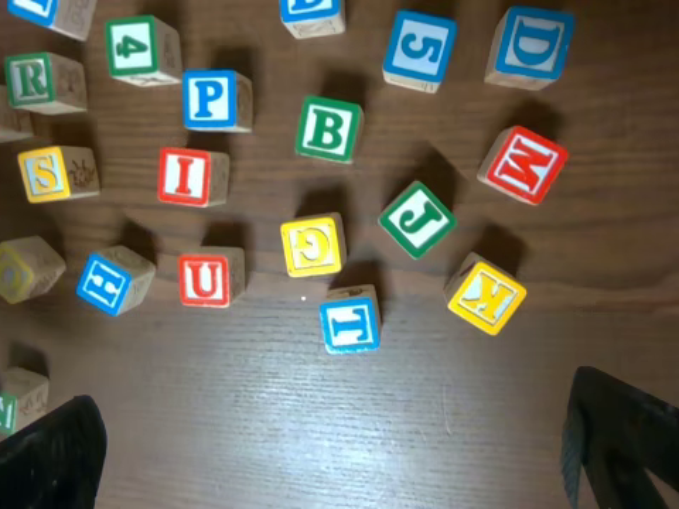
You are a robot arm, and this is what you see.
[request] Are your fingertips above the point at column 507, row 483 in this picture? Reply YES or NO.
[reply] YES.
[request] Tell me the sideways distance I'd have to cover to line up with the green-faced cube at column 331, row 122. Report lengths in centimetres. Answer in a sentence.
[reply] The lateral offset of the green-faced cube at column 331, row 122 from the gripper fingertips is 0.5 centimetres to the right.
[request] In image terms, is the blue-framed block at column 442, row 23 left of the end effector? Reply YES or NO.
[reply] NO
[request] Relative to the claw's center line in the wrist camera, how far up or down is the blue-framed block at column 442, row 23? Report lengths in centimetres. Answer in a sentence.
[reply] On the wrist cam picture, the blue-framed block at column 442, row 23 is away from where the fingers aim, vertically, by 8.0 centimetres up.
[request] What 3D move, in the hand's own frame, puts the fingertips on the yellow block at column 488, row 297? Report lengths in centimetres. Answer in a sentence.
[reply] The fingertips will meet the yellow block at column 488, row 297 after a gripper-frame move of 8.8 centimetres to the right, 5.0 centimetres down and 13.7 centimetres forward.
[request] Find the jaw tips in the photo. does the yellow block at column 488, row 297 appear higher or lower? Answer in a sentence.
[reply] In the photo, the yellow block at column 488, row 297 appears higher than the jaw tips.
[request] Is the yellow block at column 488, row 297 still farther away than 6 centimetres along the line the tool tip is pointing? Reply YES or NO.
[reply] YES
